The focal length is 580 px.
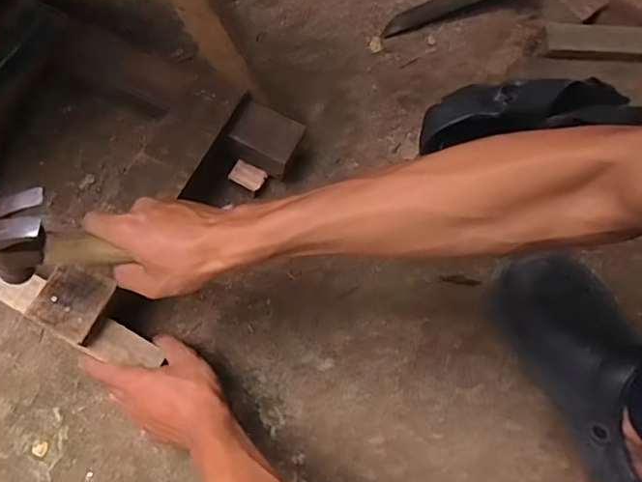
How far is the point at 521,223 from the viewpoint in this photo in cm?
38.1

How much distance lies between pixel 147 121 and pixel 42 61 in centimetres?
14.2

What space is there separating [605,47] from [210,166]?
20.20 inches

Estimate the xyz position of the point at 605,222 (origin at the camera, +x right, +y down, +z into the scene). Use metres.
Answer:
(0.163, -0.012, 0.366)

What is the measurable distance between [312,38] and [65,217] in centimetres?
38.9

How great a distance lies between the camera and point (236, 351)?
613 mm

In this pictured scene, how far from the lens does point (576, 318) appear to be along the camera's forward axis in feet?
2.081

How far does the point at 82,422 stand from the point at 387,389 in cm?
31.6

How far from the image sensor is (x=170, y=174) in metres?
0.574

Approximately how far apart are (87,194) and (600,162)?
1.668 ft

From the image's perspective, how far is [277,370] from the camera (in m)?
0.616

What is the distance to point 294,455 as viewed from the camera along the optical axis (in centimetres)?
59.2

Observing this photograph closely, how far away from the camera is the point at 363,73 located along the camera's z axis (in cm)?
75.1

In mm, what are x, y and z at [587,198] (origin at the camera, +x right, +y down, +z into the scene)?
(153, -26, 364)

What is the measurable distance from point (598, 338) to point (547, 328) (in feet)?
0.160

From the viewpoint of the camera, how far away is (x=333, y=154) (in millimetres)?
702

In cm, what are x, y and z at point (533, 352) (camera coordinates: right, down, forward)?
(20.8, 11.0, 62.8)

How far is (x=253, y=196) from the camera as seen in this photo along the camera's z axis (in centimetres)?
66.0
